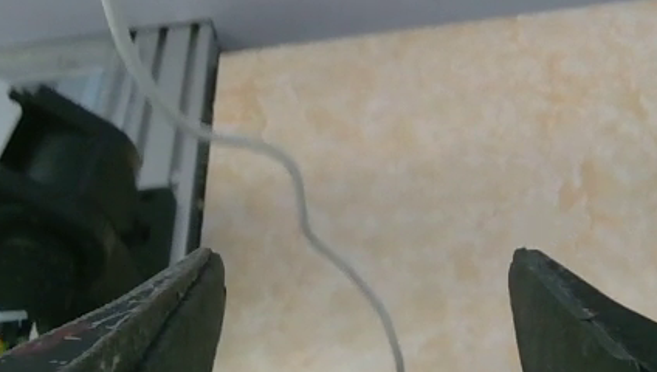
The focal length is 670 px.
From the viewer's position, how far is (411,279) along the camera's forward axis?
0.414 meters

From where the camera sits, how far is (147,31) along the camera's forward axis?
63.4cm

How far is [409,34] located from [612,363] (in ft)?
1.717

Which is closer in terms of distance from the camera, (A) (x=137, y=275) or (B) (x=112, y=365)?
(B) (x=112, y=365)

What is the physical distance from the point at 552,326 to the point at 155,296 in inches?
2.63

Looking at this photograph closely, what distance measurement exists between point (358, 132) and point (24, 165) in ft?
0.824

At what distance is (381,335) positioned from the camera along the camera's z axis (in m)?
0.393

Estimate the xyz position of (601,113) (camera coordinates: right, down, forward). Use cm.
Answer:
(20.5, -5.4, 48.4)

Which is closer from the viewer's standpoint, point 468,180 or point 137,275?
point 137,275

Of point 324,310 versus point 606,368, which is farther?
point 324,310

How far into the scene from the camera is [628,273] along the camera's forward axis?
1.288 ft

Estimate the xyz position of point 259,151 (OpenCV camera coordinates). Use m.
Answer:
(-0.050, -0.026, 0.508)

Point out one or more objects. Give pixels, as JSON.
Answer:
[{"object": "white cable", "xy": [350, 276]}]

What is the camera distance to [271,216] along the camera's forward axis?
1.530 feet

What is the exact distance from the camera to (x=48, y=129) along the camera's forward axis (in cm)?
33.2

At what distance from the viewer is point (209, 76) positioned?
59.2 cm

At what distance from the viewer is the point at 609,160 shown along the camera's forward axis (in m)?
0.453

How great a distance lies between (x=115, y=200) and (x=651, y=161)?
34.6 centimetres
